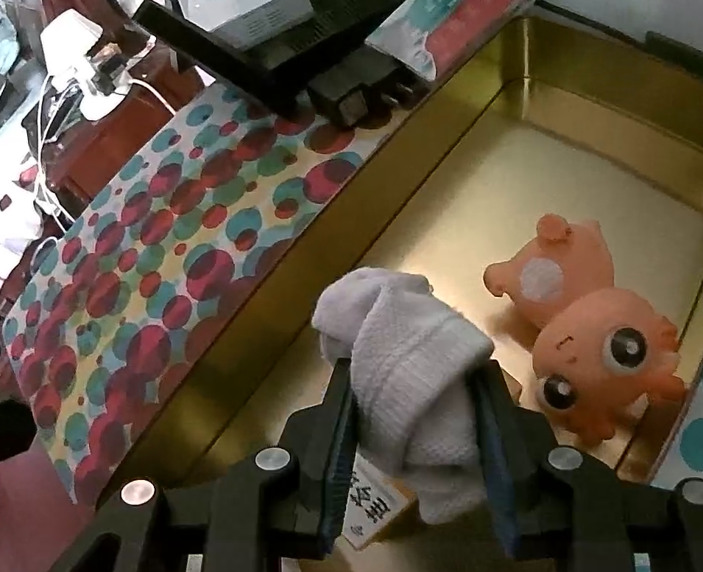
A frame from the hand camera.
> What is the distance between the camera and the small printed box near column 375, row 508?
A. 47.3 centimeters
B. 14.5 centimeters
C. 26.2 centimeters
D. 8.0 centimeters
B
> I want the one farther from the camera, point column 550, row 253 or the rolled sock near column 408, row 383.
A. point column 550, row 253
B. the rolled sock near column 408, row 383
A
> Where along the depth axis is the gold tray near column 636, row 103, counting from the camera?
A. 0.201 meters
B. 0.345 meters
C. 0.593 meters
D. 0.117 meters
A
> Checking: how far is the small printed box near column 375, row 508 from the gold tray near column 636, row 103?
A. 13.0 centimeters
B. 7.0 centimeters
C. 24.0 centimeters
C
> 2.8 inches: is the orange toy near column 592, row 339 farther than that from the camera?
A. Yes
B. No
A
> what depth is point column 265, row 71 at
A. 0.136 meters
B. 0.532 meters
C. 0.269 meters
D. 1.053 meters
C
